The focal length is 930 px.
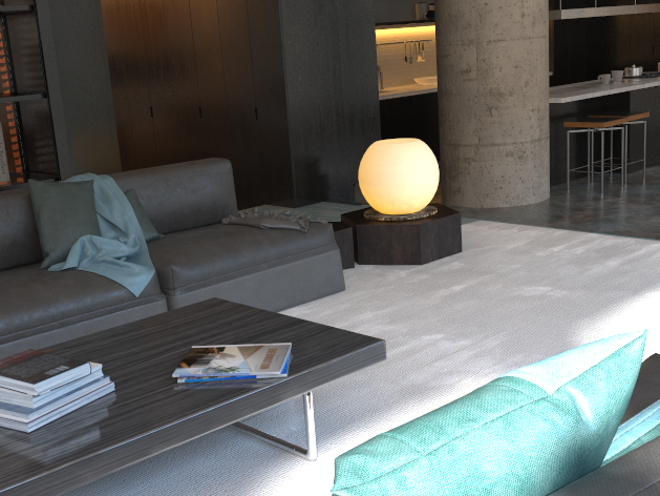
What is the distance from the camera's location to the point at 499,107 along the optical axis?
8.78 m

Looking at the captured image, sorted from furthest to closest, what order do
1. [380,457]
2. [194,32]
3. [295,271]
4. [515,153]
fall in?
[515,153], [194,32], [295,271], [380,457]

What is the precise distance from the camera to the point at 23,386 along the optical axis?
8.07 feet

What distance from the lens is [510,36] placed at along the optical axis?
8.65 metres

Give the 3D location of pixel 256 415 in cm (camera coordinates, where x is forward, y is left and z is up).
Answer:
(319, 25, -58)

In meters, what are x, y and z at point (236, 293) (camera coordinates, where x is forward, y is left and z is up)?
(4.23, 0.43, -0.21)

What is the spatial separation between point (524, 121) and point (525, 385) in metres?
7.87

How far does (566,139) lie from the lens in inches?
394

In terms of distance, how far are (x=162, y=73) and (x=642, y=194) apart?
15.5 feet

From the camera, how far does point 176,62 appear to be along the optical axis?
7.87 metres

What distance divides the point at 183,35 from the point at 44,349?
5091mm

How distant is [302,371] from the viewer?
272cm

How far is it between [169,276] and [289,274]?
66 cm

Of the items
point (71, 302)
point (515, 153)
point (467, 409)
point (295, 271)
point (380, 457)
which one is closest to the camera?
point (380, 457)

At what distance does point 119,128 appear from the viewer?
874 cm

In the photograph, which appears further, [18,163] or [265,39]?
[265,39]

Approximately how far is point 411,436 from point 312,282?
11.2 feet

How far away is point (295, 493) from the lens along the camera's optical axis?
103 inches

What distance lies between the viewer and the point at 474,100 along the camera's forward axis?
8828 millimetres

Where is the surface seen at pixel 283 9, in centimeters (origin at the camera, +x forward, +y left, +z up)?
(685, 34, 173)

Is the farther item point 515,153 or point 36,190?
point 515,153

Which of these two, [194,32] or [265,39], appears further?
[194,32]

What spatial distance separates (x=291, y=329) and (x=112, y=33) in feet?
20.0
